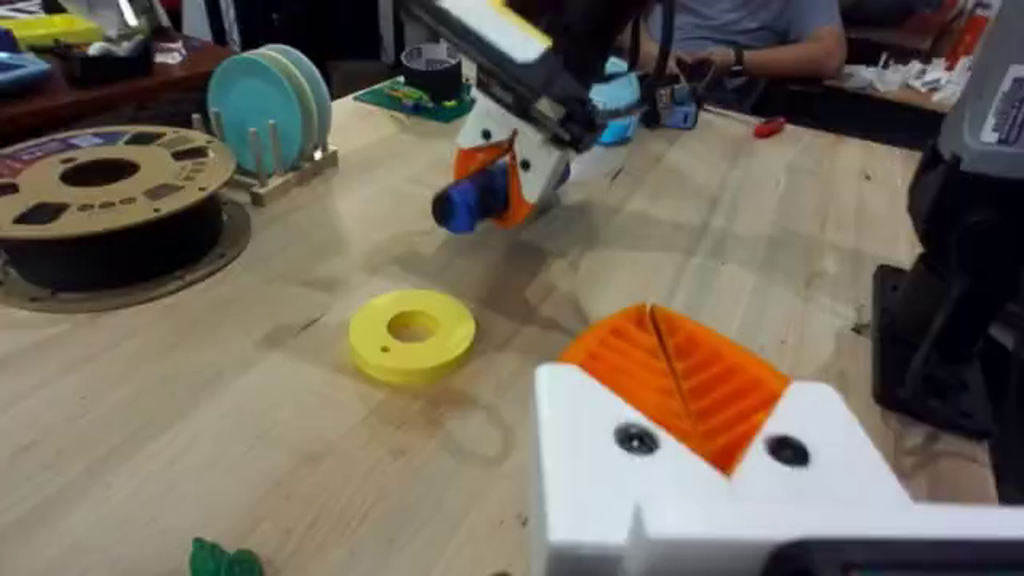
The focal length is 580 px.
<question>depth of the yellow disc
Reply in plain English.</question>
<answer>Close to 43.2 centimetres.</answer>
<question>Planning a pinch grasp on the yellow disc: how wide is it? Reply in plain English.</question>
<answer>Probably around 8.5 centimetres.</answer>
